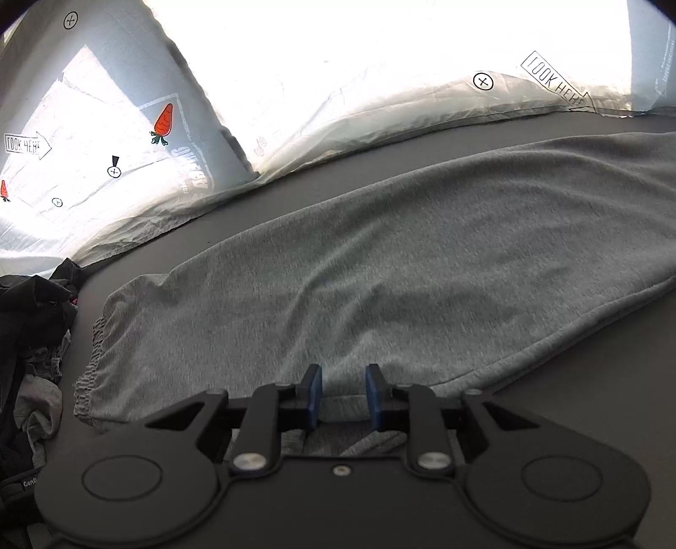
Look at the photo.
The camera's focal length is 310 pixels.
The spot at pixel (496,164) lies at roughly 0.273 meters from the camera.
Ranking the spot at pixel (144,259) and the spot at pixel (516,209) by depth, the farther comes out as the spot at pixel (144,259).
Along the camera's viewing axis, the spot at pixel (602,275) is 0.188 meters out.
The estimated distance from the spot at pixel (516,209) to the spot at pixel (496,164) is 0.057 meters.
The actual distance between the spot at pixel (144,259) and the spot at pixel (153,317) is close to 0.197 meters.
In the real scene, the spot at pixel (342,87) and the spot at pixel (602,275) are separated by 0.353 meters, point to point.
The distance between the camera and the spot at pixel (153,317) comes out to 0.336 meters.
